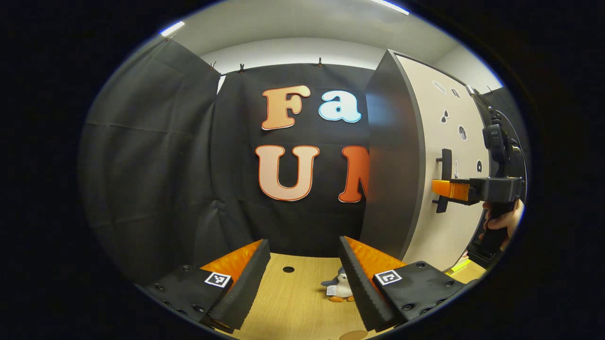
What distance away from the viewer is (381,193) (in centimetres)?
44.7

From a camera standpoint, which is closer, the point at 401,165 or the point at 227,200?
the point at 401,165

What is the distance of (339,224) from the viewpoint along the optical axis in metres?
0.734

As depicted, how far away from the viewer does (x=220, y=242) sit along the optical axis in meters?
0.701

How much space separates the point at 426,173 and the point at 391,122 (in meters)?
0.216

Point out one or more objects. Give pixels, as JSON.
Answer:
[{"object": "toy penguin", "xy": [341, 285]}, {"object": "tabletop", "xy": [293, 302]}]

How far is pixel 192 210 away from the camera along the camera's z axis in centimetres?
59.5

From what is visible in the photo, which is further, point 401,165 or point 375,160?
point 375,160

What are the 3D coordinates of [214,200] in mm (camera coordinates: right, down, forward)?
(-499, 190, 750)

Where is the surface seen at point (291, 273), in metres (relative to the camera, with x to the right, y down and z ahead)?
(-0.049, 0.562, 0.576)

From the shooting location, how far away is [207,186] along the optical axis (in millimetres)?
723

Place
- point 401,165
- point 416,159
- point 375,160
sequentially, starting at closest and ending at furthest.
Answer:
point 416,159, point 401,165, point 375,160

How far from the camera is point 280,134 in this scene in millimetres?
789

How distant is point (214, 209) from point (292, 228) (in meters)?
0.455

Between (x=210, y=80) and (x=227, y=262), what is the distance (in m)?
1.207

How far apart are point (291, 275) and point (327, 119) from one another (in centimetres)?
92.8

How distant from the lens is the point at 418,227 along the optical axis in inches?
9.40

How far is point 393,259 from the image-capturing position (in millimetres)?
83
